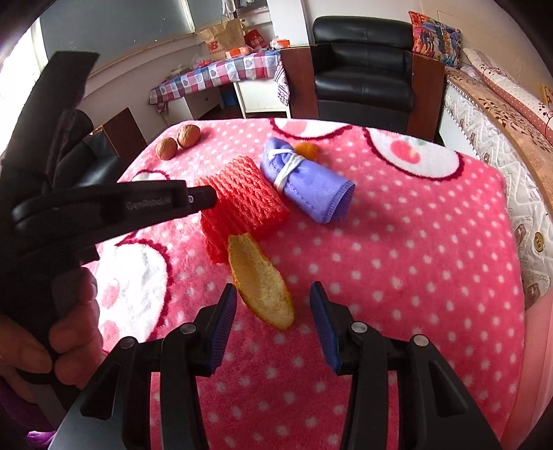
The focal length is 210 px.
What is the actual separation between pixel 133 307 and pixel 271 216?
135 millimetres

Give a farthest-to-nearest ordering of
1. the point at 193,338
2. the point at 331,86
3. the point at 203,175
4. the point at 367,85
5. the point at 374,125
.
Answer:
the point at 374,125 → the point at 331,86 → the point at 367,85 → the point at 203,175 → the point at 193,338

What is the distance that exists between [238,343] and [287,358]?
0.101ft

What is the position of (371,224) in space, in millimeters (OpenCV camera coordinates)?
(72, -8, 147)

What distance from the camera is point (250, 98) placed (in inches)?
50.33

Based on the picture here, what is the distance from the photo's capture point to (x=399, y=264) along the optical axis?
124 mm

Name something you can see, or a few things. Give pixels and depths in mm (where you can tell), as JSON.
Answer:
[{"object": "blanket-covered table", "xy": [414, 242], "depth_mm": 130}, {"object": "peel", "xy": [262, 284], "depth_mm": 121}, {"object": "rolled cloth", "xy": [307, 183], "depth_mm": 143}, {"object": "foam net", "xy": [242, 200]}]

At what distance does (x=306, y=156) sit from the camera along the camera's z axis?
0.621 feet

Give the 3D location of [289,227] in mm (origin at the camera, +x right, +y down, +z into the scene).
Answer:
(11, -5, 159)

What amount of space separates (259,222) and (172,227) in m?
0.09

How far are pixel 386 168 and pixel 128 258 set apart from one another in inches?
10.44

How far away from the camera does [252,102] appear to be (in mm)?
1304

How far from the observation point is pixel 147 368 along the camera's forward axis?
61mm

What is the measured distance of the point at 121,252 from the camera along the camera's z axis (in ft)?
0.59

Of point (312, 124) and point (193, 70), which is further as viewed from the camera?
point (193, 70)

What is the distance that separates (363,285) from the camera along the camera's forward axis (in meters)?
0.12

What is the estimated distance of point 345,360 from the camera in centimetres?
6.4

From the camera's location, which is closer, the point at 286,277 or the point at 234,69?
the point at 286,277
